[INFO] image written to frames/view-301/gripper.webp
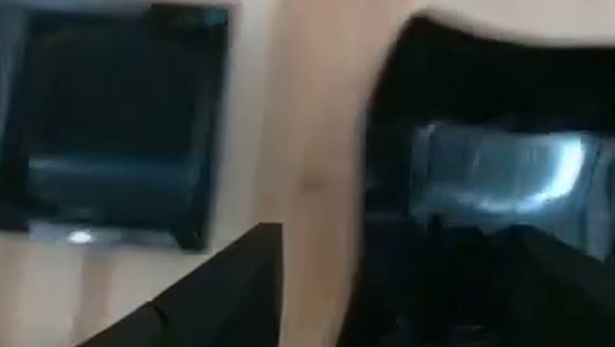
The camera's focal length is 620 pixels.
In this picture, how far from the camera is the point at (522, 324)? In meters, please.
Somewhere near 0.098m.
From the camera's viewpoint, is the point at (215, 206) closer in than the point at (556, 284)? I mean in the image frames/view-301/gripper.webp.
no
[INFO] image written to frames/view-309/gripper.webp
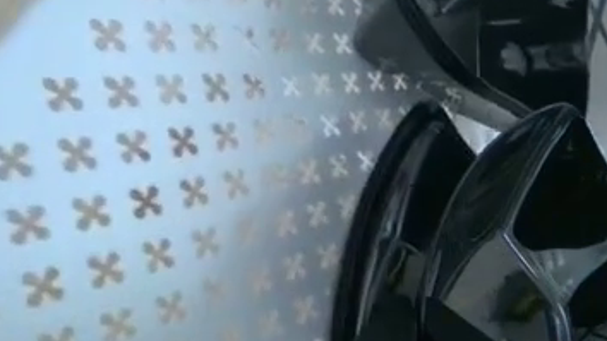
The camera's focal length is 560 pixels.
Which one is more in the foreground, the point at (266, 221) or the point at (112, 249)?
That would be the point at (112, 249).
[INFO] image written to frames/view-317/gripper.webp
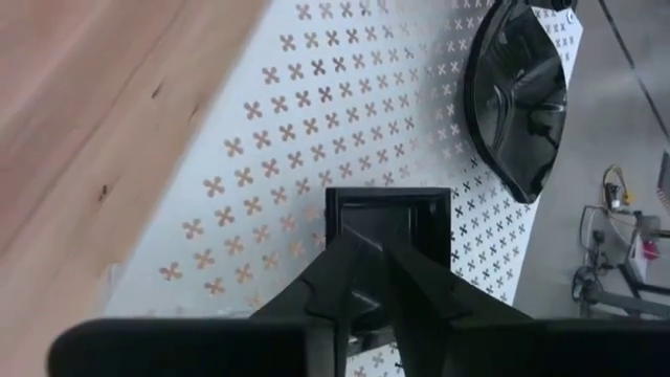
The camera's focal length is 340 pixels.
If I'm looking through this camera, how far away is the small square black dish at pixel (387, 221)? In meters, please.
Roughly 0.129m.
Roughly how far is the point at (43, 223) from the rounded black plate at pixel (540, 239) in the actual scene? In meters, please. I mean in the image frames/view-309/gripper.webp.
Looks like 0.102m.
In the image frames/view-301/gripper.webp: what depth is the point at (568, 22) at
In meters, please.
Depth: 0.163m.
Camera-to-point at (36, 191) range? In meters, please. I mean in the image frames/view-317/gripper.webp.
I'd say 0.195m.
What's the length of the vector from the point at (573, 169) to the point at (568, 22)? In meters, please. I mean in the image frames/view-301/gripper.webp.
Straight line: 0.052m.
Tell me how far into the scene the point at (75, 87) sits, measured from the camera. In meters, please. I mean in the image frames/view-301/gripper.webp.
About 0.165m from the camera.
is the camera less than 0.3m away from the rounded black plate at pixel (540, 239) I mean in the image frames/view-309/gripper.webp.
yes
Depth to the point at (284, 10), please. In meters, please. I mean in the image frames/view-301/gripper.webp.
That's 0.169m.
